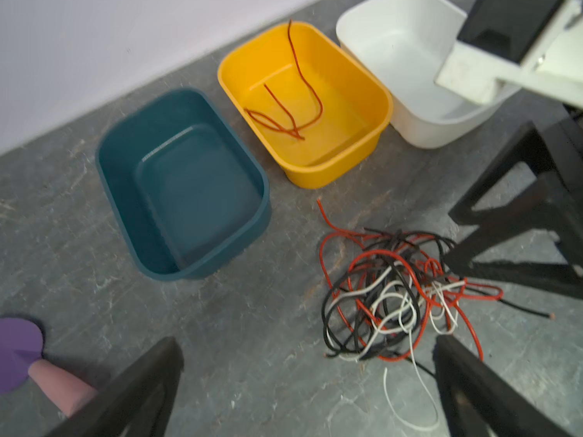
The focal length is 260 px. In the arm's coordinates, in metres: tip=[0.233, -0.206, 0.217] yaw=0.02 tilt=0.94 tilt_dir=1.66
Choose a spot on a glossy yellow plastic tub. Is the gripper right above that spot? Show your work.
Glossy yellow plastic tub: at (341, 139)
Spot straight below the gripper: (318, 351)
Offset right in the picture ≈ 0.044 m
Offset up in the picture ≈ 0.254 m
Picture right, in the arm's axes = (cos(yaw), sin(yaw)) = (cos(0.02), sin(0.02)) = (1.000, 0.020)
Picture up, in the arm's axes = (-sin(yaw), cos(yaw)) = (-0.020, 1.000)
Move = offset right * picture right + offset up * picture up = 0.044 * (1.000, 0.020) + 0.254 * (-0.020, 1.000) = (0.039, 0.255) m
Goal = tip + move = (0.233, -0.206) + (0.039, 0.255) = (0.272, 0.049) m
Distance to move = sqrt(0.039^2 + 0.255^2) = 0.258 m
Lined up (within 0.02 m)? 0.258 >= 0.02, so no
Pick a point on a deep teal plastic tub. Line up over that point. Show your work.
Deep teal plastic tub: at (181, 173)
Spot straight below the gripper: (318, 351)
Offset right in the picture ≈ -0.197 m
Offset up in the picture ≈ 0.221 m
Picture right, in the arm's axes = (cos(yaw), sin(yaw)) = (cos(0.02), sin(0.02)) = (1.000, 0.020)
Picture up, in the arm's axes = (-sin(yaw), cos(yaw)) = (-0.020, 1.000)
Move = offset right * picture right + offset up * picture up = -0.197 * (1.000, 0.020) + 0.221 * (-0.020, 1.000) = (-0.201, 0.217) m
Goal = tip + move = (0.233, -0.206) + (-0.201, 0.217) = (0.032, 0.011) m
Distance to move = sqrt((-0.201)^2 + 0.217^2) = 0.296 m
Lined up to begin with (within 0.02 m)? 0.296 >= 0.02, so no
